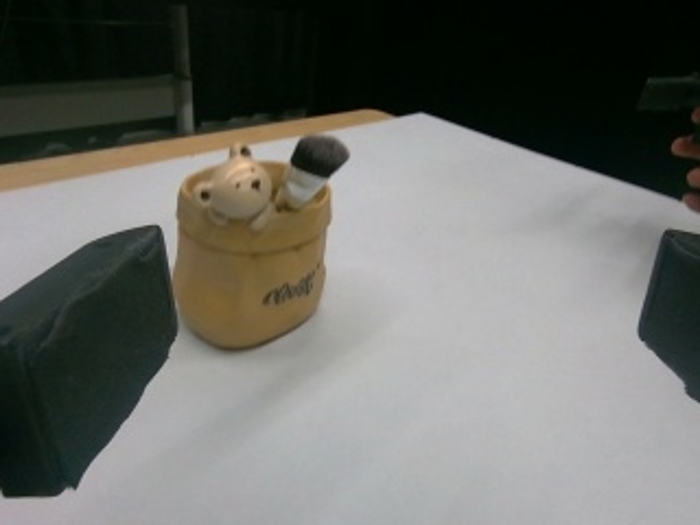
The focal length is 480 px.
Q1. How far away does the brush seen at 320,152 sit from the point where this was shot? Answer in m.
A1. 0.19 meters

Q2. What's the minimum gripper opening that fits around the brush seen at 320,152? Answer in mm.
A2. 18 millimeters

